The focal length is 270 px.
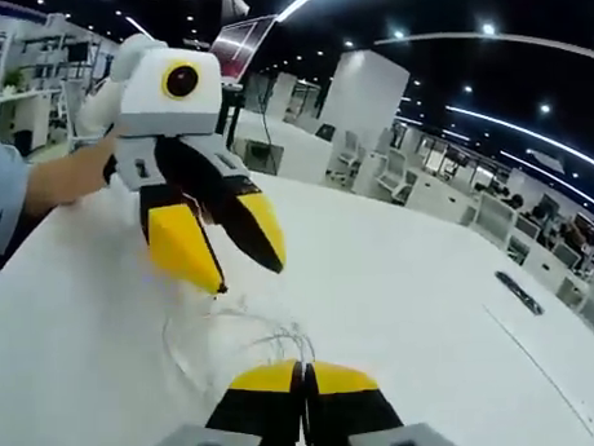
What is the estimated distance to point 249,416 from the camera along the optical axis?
0.07m

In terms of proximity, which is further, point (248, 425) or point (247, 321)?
point (247, 321)

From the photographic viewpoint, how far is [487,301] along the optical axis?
0.37 metres

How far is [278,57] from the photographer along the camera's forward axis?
5231mm

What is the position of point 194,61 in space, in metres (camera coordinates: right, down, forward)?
(-0.068, -0.109, 0.150)

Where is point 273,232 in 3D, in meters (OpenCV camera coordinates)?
(-0.012, 0.005, 0.140)

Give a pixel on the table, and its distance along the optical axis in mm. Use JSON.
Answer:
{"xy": [433, 286], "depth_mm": 358}

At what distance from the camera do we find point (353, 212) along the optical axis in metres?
0.57

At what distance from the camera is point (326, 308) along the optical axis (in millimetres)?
243

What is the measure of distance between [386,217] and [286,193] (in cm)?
25.4

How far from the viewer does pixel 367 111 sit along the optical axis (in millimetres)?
4569

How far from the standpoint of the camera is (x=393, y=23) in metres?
3.25

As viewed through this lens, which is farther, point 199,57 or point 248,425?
point 199,57

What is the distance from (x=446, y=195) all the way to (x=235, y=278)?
297.2cm

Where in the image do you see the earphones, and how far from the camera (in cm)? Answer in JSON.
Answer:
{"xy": [220, 332], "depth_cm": 17.9}

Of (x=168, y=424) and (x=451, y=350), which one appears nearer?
(x=168, y=424)

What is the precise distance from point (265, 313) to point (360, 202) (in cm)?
52.8

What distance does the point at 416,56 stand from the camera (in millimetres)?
3928

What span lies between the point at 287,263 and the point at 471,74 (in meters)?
5.00
